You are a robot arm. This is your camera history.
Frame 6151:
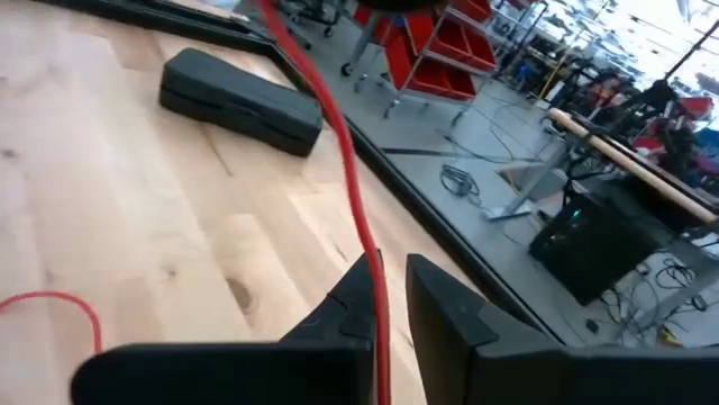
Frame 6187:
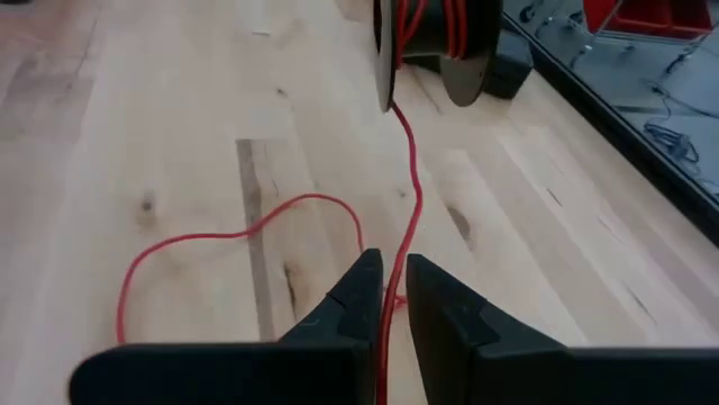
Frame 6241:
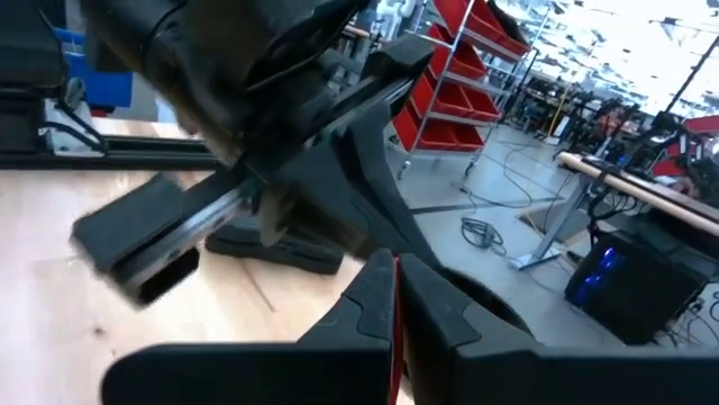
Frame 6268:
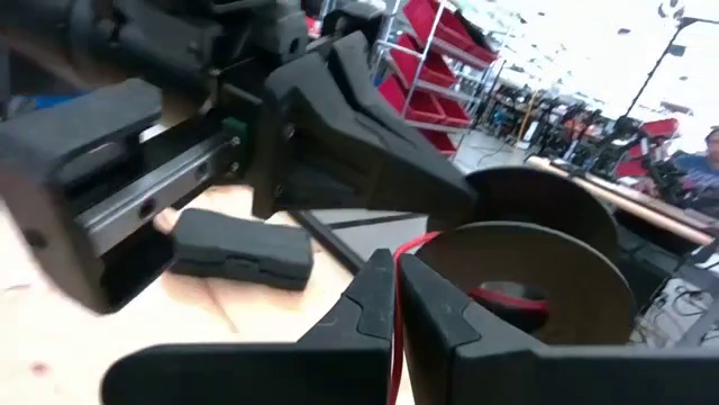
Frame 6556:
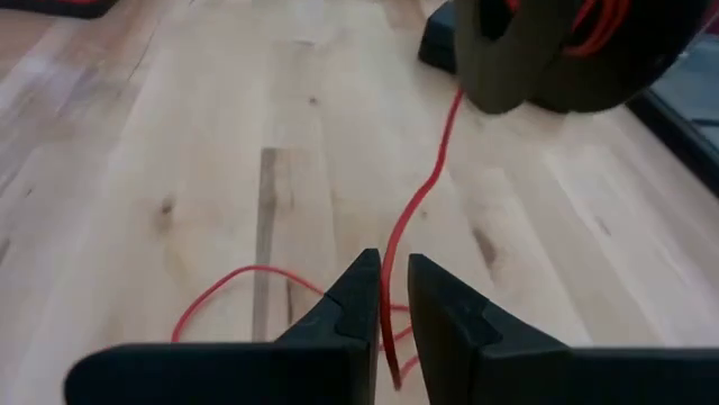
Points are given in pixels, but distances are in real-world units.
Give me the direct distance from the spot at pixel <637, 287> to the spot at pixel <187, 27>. 41.5cm
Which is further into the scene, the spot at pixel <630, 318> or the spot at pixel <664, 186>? the spot at pixel <664, 186>
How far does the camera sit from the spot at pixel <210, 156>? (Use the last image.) 23.7cm
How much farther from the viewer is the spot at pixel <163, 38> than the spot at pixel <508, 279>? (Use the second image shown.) 8.3cm
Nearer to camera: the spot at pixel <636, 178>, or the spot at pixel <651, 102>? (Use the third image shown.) the spot at pixel <636, 178>
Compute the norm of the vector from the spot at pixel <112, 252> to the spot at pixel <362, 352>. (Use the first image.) 23.0cm
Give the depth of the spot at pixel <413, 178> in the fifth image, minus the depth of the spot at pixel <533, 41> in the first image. -444.4cm
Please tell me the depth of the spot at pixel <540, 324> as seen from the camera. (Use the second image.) 20.6cm
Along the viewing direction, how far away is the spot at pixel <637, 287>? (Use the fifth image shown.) 22.2cm
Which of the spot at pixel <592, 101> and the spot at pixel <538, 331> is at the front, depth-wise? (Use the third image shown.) the spot at pixel <538, 331>
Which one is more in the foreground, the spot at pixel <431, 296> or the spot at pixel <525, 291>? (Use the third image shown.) the spot at pixel <431, 296>
